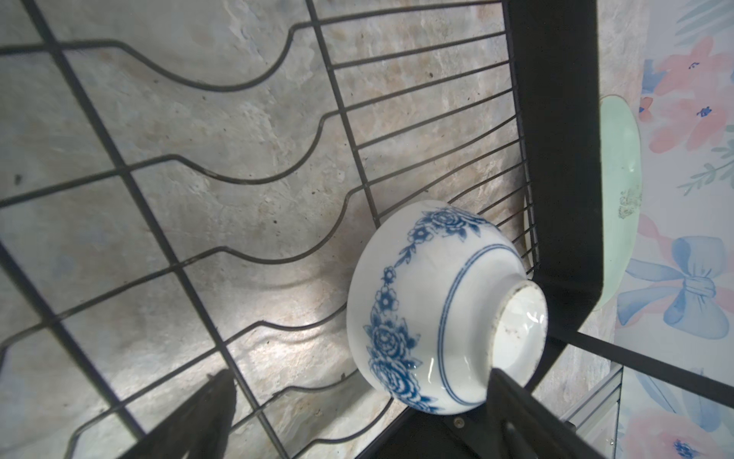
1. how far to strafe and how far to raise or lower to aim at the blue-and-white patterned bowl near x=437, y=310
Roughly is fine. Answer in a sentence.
That's 3 centimetres right and 1 centimetre up.
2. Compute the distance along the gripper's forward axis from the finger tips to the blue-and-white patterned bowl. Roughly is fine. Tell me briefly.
Something like 2 centimetres.
